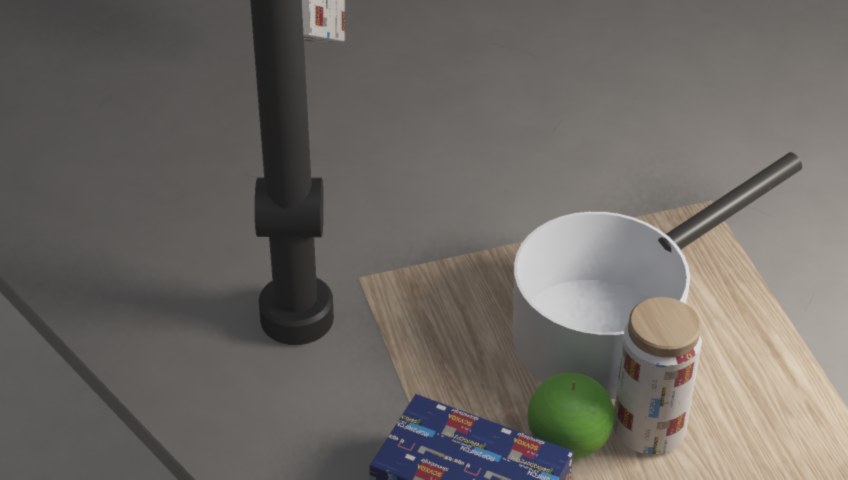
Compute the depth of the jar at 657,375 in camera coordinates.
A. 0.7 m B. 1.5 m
B.
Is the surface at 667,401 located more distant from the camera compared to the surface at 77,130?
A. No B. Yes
A.
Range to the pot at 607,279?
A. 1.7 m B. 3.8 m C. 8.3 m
A.
